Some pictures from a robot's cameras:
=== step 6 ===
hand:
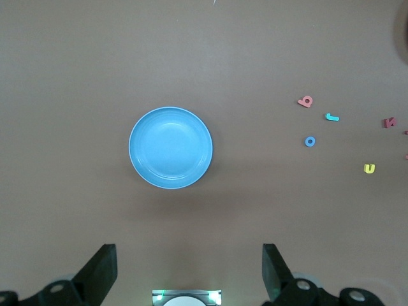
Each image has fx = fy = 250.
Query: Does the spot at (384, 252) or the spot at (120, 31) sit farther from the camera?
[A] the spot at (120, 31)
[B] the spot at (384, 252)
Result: B
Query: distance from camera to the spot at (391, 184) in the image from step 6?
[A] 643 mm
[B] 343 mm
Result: A
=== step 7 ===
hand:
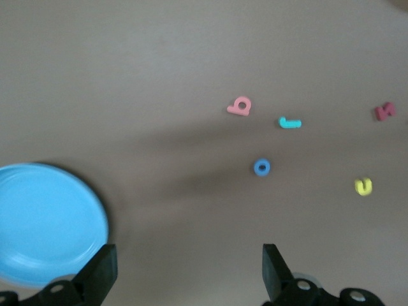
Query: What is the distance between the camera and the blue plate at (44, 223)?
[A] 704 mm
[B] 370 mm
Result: B
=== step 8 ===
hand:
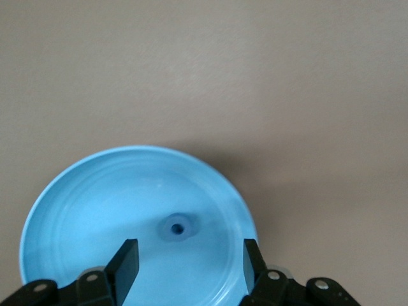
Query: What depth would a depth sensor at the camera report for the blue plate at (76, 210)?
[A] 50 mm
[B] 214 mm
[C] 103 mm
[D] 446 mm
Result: B
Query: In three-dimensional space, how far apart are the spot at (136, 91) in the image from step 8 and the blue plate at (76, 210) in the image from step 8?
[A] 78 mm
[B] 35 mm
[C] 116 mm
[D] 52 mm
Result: C
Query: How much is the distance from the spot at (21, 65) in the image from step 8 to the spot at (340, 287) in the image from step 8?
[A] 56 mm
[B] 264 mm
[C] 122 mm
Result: B
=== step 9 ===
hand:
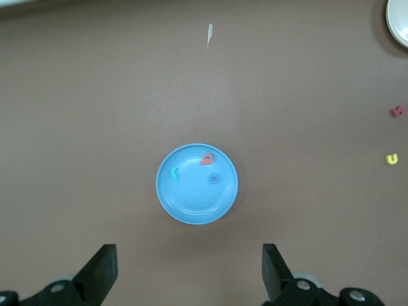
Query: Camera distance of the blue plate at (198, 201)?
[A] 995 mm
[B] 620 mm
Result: B
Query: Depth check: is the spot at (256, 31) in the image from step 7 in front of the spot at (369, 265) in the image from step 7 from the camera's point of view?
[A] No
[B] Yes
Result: B
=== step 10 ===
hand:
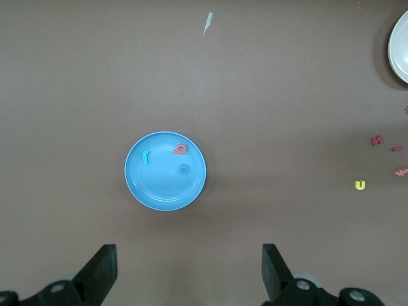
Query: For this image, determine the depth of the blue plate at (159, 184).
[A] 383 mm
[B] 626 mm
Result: B
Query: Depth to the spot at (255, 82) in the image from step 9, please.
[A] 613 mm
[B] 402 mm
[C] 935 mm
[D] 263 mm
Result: A
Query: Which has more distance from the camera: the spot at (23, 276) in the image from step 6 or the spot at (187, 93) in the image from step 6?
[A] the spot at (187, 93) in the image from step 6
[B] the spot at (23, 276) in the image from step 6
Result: B
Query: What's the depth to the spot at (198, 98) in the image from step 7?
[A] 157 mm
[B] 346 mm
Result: B
